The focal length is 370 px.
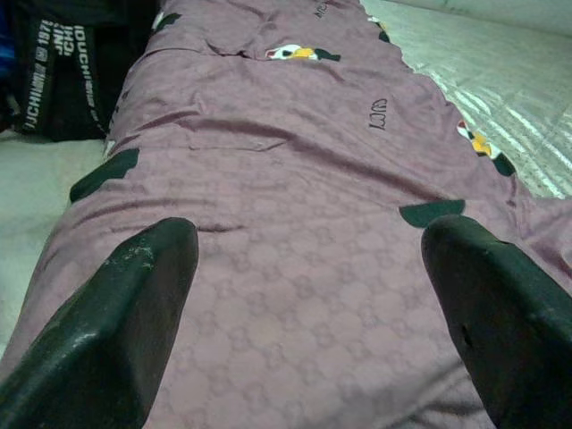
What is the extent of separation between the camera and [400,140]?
47.6 centimetres

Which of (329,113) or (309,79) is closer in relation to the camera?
(329,113)

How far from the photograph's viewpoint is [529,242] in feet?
1.00

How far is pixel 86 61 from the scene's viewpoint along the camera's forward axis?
90.1 cm

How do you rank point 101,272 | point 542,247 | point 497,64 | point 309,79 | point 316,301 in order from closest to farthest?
1. point 101,272
2. point 316,301
3. point 542,247
4. point 309,79
5. point 497,64

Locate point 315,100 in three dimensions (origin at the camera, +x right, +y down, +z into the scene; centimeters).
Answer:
(3.8, -16.2, 51.7)

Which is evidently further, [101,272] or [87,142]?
[87,142]

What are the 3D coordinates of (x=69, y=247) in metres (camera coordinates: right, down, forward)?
(-0.176, 0.026, 0.290)

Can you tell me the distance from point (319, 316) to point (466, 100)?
24.78 inches

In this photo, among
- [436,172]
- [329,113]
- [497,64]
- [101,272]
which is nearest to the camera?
[101,272]

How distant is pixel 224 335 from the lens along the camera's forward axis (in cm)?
23.7

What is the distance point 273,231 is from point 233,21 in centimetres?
60.3

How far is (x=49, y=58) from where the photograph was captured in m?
0.87

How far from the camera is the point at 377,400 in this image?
0.706 feet

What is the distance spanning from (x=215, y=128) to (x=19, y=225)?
2.185 ft

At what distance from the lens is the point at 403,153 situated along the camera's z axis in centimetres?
45.3

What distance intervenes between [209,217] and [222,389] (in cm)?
14.2

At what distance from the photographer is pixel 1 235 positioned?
2.598ft

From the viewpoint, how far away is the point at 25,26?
0.85m

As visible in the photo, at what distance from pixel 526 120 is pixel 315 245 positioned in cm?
61.5

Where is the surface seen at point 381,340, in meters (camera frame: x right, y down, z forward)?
(0.059, 0.080, 0.232)

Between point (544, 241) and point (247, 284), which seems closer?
point (247, 284)

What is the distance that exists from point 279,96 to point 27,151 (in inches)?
32.97
